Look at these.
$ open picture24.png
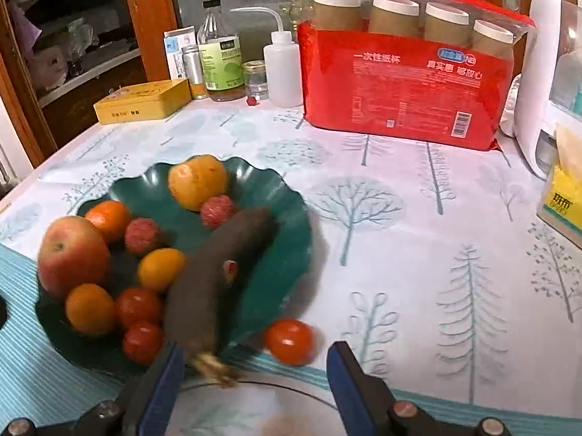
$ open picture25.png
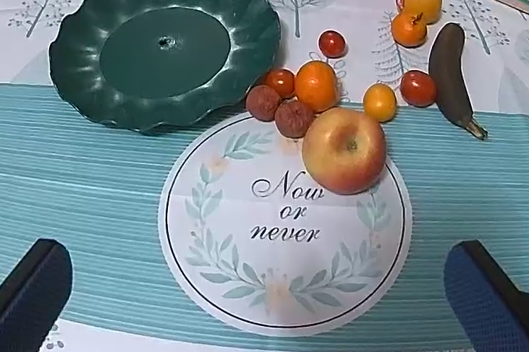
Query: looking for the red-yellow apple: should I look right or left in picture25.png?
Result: Right
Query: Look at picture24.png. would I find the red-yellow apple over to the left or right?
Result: Left
